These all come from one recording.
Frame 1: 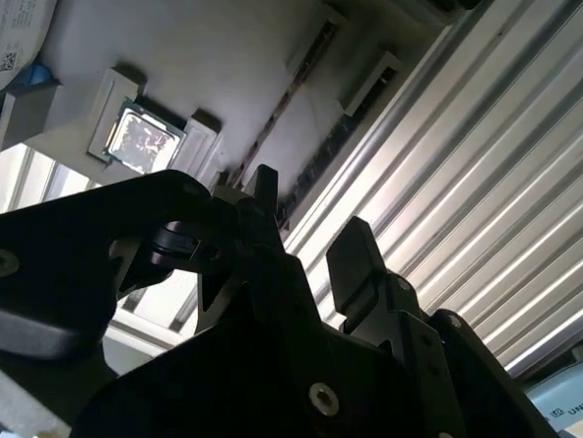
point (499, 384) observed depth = 9.0 cm
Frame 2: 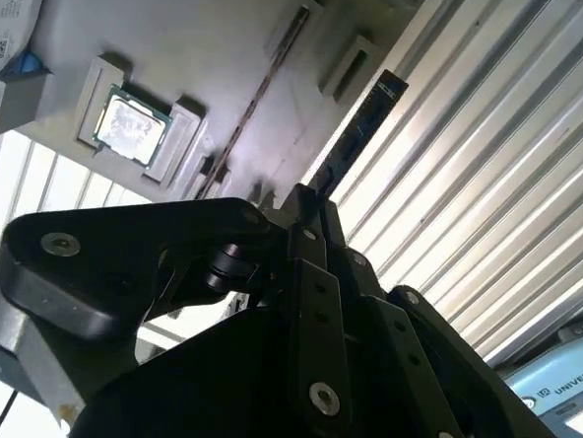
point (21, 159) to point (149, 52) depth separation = 3.9 cm
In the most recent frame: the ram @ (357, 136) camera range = 13.7 cm
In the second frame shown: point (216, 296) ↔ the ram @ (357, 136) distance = 7.3 cm
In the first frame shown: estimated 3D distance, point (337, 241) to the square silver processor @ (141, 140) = 13.1 cm
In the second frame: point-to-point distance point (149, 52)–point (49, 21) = 5.3 cm
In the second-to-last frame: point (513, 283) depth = 28.6 cm
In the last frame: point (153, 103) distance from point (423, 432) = 22.1 cm
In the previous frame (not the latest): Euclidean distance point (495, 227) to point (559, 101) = 8.5 cm
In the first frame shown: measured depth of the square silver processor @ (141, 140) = 21.7 cm
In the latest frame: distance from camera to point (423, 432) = 6.3 cm
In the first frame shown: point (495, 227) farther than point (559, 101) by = 3.9 cm
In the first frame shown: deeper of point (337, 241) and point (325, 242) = point (325, 242)
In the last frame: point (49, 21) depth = 20.8 cm
